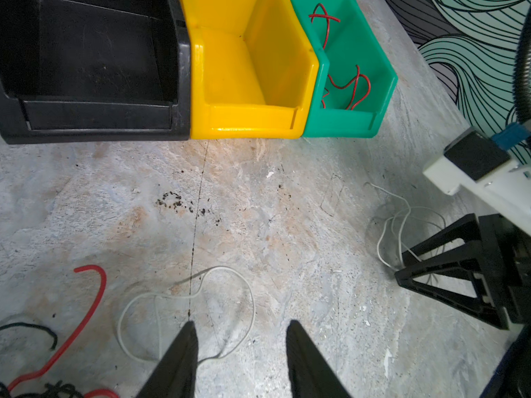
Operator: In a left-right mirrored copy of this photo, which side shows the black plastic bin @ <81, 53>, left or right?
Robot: right
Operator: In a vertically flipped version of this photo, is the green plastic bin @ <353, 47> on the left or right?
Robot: right
